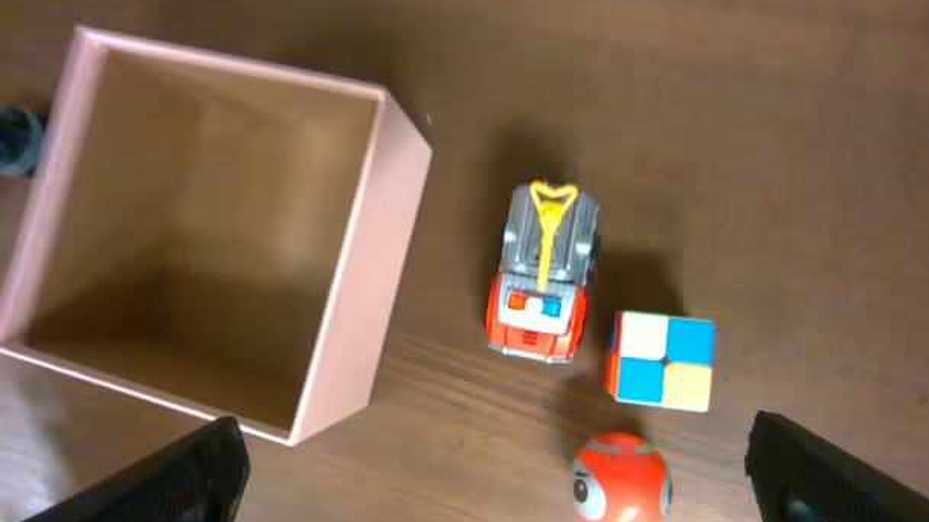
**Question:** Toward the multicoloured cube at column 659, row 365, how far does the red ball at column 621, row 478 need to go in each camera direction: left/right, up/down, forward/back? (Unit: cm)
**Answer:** 2.2 centimetres to the right, 6.1 centimetres up, 0.4 centimetres forward

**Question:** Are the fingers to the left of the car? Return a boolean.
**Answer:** true

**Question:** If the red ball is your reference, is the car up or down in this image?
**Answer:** up

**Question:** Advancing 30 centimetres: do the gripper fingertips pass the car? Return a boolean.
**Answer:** true

